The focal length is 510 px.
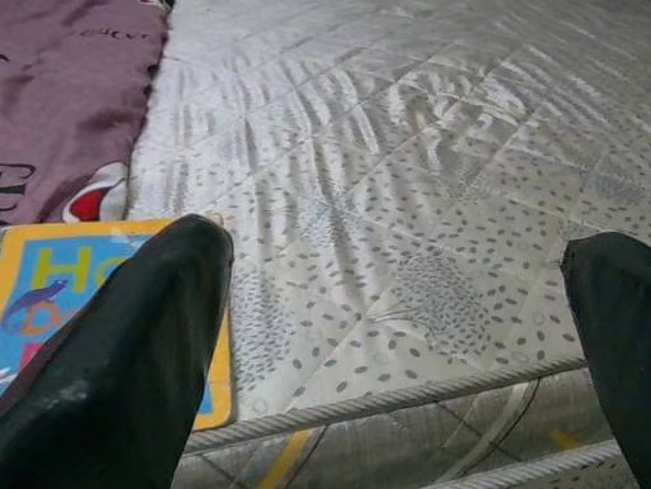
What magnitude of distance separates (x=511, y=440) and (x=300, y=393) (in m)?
0.141

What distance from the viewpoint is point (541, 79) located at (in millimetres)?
705

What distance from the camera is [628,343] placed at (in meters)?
0.078

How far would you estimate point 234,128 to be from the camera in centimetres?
58.9

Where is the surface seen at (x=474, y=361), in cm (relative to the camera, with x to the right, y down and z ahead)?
(10.0, 7.8, 34.5)

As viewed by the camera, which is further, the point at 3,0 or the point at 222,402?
the point at 3,0

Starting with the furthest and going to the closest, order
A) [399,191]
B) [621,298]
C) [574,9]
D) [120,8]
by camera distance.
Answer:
1. [574,9]
2. [120,8]
3. [399,191]
4. [621,298]

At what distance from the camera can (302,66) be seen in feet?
2.404

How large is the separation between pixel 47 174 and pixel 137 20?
17.53 inches

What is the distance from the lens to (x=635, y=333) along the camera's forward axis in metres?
0.077

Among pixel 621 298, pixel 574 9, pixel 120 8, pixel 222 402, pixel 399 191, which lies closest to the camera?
pixel 621 298

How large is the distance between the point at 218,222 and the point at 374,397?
0.214 metres

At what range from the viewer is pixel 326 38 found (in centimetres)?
82.2

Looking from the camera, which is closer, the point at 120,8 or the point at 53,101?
the point at 53,101

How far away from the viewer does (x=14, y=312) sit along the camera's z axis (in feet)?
1.170

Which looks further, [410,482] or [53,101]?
[53,101]

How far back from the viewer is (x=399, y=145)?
563 mm

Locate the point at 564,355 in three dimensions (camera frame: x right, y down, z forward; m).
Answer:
(0.163, 0.076, 0.347)

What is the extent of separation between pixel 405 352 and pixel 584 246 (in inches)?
10.50

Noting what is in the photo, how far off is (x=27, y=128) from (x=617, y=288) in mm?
593

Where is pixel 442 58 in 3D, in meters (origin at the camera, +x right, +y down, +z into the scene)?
(0.177, -0.281, 0.760)

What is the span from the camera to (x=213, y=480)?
303 mm

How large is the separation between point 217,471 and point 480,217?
30.1cm
